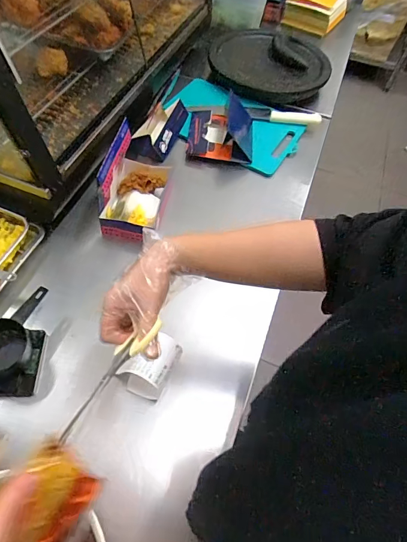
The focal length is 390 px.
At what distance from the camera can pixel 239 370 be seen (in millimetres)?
888

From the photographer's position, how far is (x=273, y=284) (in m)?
0.504

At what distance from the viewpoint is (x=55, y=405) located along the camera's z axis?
62.2cm

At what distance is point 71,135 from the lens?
2.467 ft

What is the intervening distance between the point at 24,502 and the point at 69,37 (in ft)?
2.859

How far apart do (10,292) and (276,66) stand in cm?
92.9

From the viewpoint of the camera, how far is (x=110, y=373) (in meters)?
0.442

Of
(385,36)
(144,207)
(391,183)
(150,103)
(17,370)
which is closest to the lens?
(17,370)

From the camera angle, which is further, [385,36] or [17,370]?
[385,36]

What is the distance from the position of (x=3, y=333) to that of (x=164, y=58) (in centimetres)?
76.5

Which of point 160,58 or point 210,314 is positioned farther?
point 160,58

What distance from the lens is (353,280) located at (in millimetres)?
481

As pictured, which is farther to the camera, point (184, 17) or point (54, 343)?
point (184, 17)

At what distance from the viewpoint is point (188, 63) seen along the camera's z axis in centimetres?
105.6

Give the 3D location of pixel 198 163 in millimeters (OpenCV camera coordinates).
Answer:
(-12, -259, 926)

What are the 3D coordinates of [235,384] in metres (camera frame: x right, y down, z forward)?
(0.069, 0.247, 0.894)

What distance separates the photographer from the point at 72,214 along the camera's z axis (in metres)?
0.797

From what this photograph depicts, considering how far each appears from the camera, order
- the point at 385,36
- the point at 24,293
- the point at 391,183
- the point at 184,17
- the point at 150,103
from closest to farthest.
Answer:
the point at 24,293, the point at 150,103, the point at 184,17, the point at 391,183, the point at 385,36

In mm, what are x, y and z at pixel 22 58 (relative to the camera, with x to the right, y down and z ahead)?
(-377, -443, 766)

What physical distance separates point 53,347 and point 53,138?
0.405 m

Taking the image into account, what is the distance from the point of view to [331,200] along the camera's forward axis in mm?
2067

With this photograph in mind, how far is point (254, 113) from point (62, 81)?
48.8 cm

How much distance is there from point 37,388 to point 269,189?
670mm
